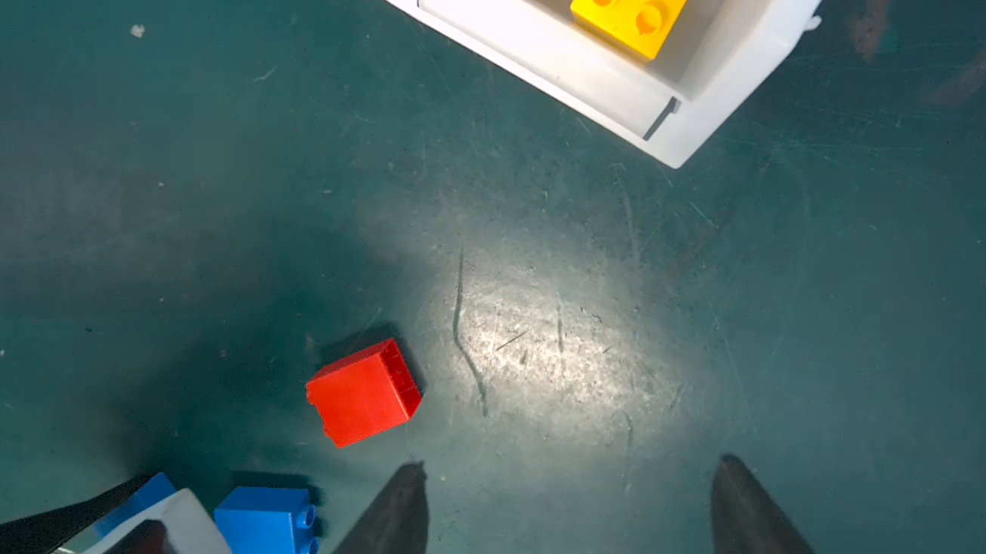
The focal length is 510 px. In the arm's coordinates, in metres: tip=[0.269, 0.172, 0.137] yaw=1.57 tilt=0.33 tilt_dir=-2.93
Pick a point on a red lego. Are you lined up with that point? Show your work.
Red lego: at (364, 394)
Where the gripper would land: (576, 298)
Gap right in the image ≈ -0.092 m
Gap up in the image ≈ -0.039 m
Image right, in the arm's axes = (cos(yaw), sin(yaw)) = (cos(1.57), sin(1.57)) = (0.001, 1.000)
Image up, in the arm's axes = (-sin(yaw), cos(yaw)) = (-1.000, 0.001)
Move = gap right × image right + gap up × image up = -0.092 × (0.001, 1.000) + (-0.039) × (-1.000, 0.001) = (0.039, -0.092) m
Goal = tip + move = (0.269, 0.172) + (0.039, -0.092) = (0.308, 0.080) m
Length of the move = √(0.039² + (-0.092)²) = 0.100 m
Lined up (within 0.02 m)? 0.100 ≥ 0.02, so no
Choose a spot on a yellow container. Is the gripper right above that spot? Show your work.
Yellow container: at (770, 42)
Where the gripper would land: (576, 298)
Gap right in the image ≈ 0.051 m
Gap up in the image ≈ 0.087 m
Image right, in the arm's axes = (cos(yaw), sin(yaw)) = (cos(1.57), sin(1.57)) = (0.001, 1.000)
Image up, in the arm's axes = (-sin(yaw), cos(yaw)) = (-1.000, 0.001)
Move = gap right × image right + gap up × image up = 0.051 × (0.001, 1.000) + 0.087 × (-1.000, 0.001) = (-0.087, 0.051) m
Goal = tip + move = (0.269, 0.172) + (-0.087, 0.051) = (0.182, 0.223) m
Length of the move = √((-0.087)² + 0.051²) = 0.101 m
Lined up (within 0.02 m)? 0.101 ≥ 0.02, so no
